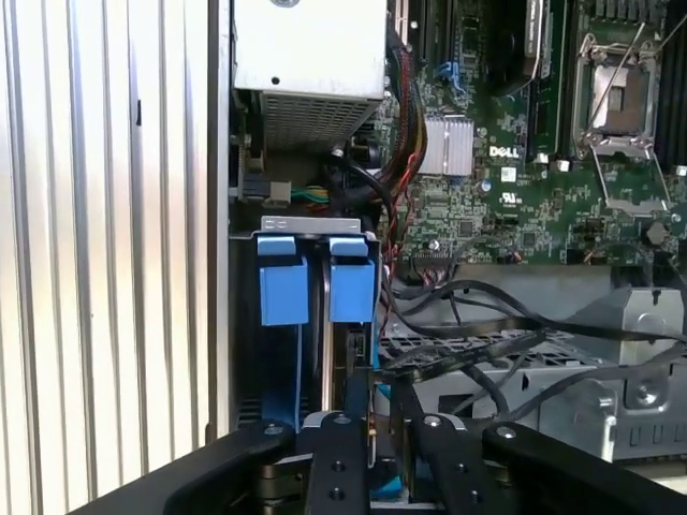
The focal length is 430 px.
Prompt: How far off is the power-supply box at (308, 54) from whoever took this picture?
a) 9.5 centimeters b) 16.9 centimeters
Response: b

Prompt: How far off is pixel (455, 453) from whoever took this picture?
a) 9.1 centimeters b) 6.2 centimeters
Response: a

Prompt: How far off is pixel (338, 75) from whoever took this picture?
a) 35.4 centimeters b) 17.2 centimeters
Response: b

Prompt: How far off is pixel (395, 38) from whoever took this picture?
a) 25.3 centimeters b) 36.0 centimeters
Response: a

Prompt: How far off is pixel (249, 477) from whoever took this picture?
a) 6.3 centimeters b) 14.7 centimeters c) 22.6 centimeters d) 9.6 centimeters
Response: d

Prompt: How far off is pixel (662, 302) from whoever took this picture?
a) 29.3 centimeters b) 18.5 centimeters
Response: a

